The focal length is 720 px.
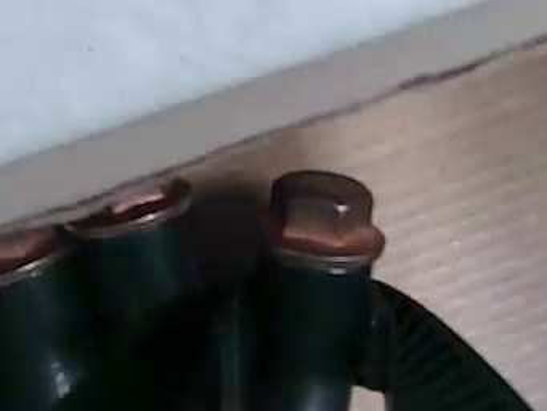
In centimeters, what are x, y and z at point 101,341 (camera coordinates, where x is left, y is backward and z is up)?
(2.7, -11.7, -2.1)

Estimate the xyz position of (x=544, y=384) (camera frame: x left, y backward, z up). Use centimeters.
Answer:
(-5.9, -15.4, -3.9)

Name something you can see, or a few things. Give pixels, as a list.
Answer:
- cardboard box (437, 84)

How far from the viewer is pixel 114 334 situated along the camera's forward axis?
4.54 inches

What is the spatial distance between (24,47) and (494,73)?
8.4 cm

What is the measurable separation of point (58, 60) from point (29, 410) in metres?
0.057

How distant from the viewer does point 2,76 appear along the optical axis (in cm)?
12.7

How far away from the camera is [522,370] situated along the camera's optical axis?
6.02 inches

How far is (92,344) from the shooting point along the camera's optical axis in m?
0.116

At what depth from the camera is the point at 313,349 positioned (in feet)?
0.384

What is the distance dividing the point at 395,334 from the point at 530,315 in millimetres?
52

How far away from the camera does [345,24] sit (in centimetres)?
13.0

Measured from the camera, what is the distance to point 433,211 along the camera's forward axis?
0.141 m

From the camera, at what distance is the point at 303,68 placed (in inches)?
5.17

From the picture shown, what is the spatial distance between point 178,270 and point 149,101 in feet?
0.111
